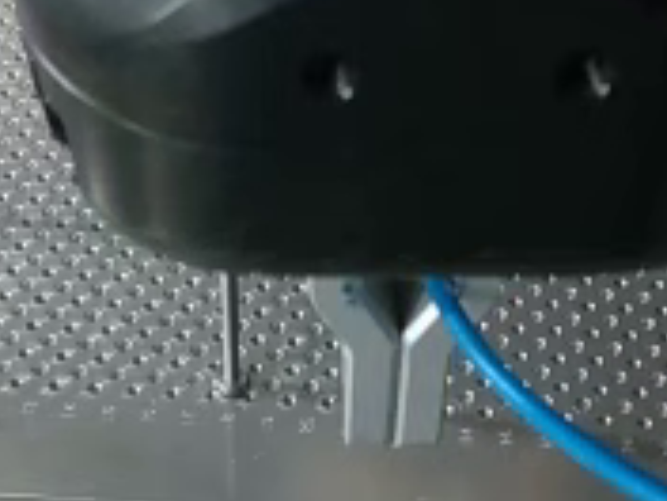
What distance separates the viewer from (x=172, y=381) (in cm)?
58.9

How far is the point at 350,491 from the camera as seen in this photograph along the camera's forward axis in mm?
544

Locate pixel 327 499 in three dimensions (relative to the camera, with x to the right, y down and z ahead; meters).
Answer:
(-0.003, 0.118, 0.540)

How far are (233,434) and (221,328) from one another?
7.2cm

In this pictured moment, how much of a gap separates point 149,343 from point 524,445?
0.663 feet

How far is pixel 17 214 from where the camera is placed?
67.5 centimetres

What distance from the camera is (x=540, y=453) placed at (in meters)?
0.567

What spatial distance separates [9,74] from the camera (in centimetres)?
77.6

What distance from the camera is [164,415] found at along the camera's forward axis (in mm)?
572

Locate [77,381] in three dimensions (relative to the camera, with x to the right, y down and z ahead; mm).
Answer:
(-132, 67, 586)

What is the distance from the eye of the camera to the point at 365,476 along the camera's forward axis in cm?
55.1

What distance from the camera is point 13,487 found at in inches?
21.07

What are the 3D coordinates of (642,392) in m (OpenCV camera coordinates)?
(0.160, 0.074, 0.599)

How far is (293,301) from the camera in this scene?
0.636m
